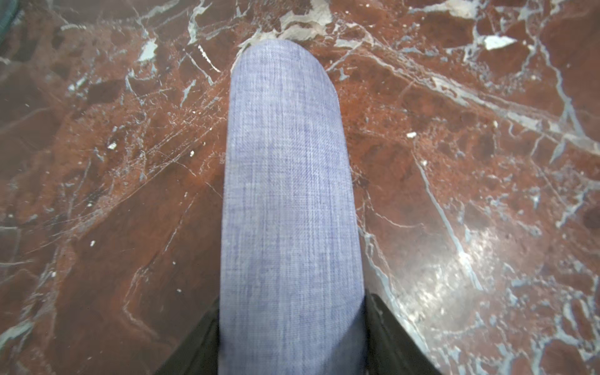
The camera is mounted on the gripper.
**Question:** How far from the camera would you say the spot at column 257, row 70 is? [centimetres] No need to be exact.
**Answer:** 10 cm from the camera.

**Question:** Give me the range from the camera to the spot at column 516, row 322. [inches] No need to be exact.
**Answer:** Depth: 4 in.

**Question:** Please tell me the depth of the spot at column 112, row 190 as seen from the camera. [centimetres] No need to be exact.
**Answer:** Roughly 15 cm from the viewpoint.

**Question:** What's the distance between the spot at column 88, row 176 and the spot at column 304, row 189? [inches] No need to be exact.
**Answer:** Roughly 7 in.

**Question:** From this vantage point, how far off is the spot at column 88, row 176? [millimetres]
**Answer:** Depth: 152 mm.

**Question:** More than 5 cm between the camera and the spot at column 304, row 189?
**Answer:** Yes.

